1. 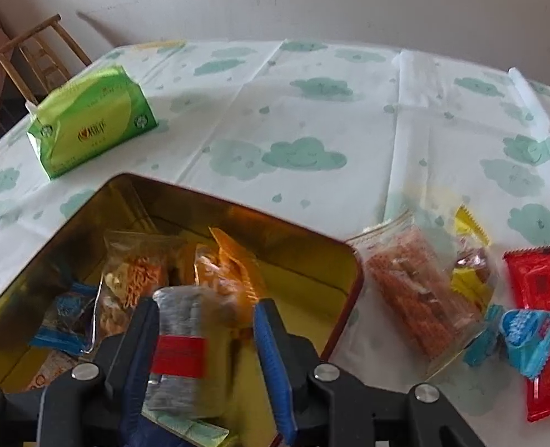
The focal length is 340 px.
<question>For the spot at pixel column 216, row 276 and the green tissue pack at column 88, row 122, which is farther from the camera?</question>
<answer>the green tissue pack at column 88, row 122</answer>
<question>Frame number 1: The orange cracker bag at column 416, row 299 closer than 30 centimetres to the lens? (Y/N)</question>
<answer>Y</answer>
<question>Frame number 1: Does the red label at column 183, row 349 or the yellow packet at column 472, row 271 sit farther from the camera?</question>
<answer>the yellow packet</answer>
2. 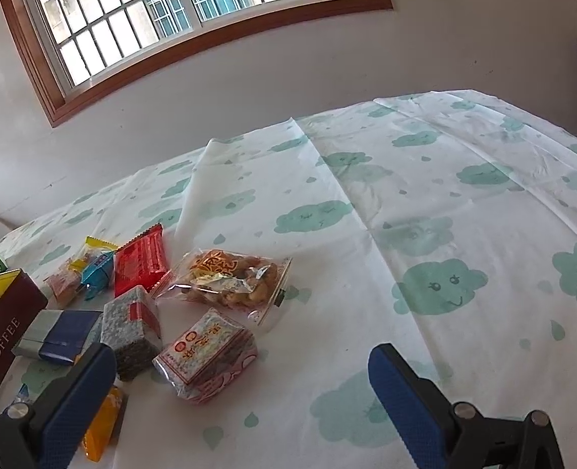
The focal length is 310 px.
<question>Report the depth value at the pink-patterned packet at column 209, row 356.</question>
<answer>about 14.8 centimetres</answer>
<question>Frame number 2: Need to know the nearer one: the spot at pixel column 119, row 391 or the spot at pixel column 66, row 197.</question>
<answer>the spot at pixel column 119, row 391</answer>
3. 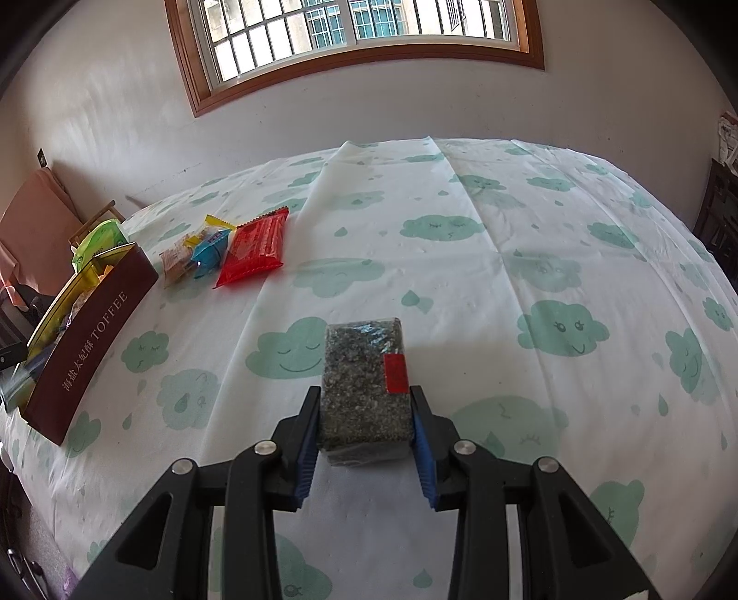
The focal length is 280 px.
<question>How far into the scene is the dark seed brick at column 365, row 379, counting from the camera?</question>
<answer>about 11.4 centimetres</answer>
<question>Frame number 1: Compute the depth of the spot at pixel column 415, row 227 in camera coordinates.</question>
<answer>about 20.6 centimetres</answer>
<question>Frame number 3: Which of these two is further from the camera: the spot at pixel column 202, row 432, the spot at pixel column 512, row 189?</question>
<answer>the spot at pixel column 512, row 189</answer>
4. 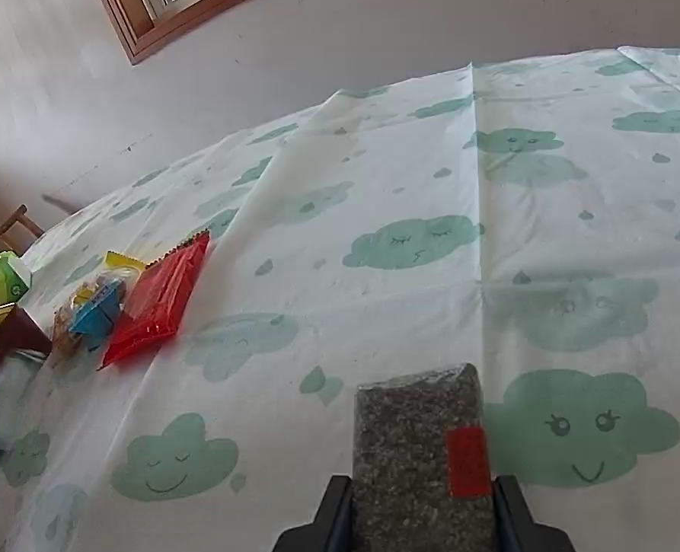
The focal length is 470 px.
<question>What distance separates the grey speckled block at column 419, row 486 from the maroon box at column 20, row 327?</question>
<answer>about 35.4 centimetres</answer>
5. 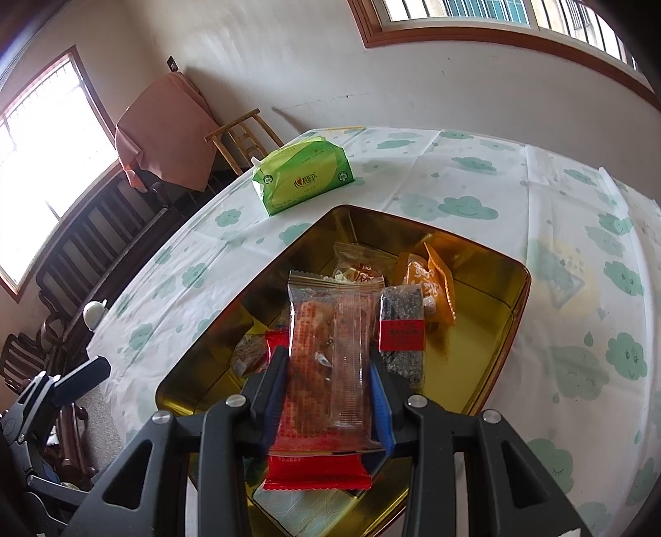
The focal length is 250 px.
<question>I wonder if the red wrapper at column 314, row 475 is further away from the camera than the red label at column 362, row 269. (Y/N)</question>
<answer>N</answer>
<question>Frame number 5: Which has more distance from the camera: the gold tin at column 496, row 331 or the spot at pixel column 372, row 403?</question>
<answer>the gold tin at column 496, row 331</answer>
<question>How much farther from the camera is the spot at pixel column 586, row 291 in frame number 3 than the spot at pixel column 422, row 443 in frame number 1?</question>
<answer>9.5 centimetres</answer>
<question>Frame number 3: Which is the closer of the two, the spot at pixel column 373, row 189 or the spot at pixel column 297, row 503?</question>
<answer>the spot at pixel column 297, row 503</answer>
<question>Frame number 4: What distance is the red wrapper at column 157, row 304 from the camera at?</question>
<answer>about 26.6 centimetres</answer>
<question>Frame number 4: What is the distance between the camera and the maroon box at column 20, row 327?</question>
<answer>about 31.6 centimetres</answer>
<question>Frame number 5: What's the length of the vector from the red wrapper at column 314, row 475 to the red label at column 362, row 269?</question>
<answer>about 15.1 centimetres</answer>
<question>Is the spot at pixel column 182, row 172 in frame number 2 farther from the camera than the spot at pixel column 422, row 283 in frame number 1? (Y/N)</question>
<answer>Y</answer>
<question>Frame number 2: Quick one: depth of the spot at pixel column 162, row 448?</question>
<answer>about 12.6 centimetres</answer>
